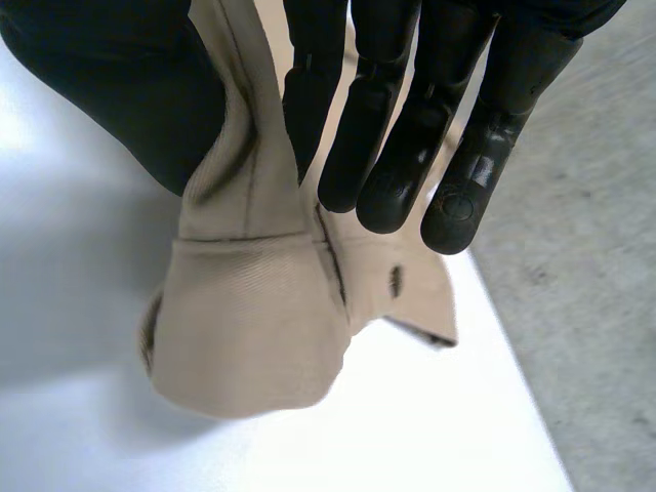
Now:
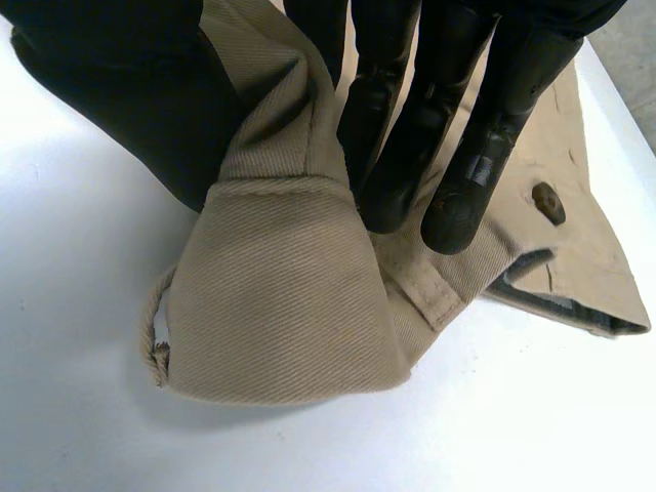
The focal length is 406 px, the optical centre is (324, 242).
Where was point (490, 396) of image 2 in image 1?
out of view
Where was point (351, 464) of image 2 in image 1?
out of view
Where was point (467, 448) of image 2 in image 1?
out of view
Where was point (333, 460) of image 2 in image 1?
out of view
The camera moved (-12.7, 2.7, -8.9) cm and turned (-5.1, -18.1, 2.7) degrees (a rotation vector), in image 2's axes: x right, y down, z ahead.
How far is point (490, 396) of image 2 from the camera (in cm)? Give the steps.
In image 1: out of view, so can't triangulate
Estimated depth ≈ 18.5 cm
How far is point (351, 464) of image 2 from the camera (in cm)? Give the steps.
In image 1: out of view, so can't triangulate
Estimated depth ≈ 13.5 cm
